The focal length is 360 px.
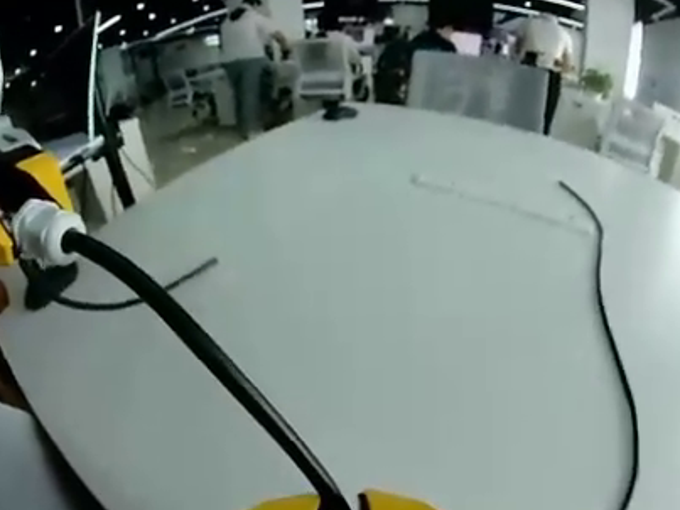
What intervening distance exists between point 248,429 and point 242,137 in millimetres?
3808

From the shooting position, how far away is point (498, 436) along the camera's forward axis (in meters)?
0.216

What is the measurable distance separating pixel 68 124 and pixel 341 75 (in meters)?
2.631

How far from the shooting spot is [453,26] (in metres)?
2.791

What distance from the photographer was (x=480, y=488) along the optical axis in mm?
184

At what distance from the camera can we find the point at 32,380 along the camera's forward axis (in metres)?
0.264

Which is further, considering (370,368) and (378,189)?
(378,189)

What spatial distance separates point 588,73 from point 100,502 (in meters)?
4.781

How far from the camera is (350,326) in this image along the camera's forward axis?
0.315 metres

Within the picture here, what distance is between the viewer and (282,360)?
0.938ft

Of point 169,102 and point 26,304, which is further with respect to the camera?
point 169,102

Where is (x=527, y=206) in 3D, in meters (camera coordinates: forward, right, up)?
(0.514, 0.296, 0.087)

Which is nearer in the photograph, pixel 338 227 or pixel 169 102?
pixel 338 227

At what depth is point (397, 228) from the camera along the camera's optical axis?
1.490 ft

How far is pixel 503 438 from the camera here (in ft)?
0.701

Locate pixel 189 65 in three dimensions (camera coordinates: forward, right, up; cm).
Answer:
(440.6, -212.3, 290.1)

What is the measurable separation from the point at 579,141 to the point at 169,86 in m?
5.022

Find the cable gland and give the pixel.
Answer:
[43, 232]
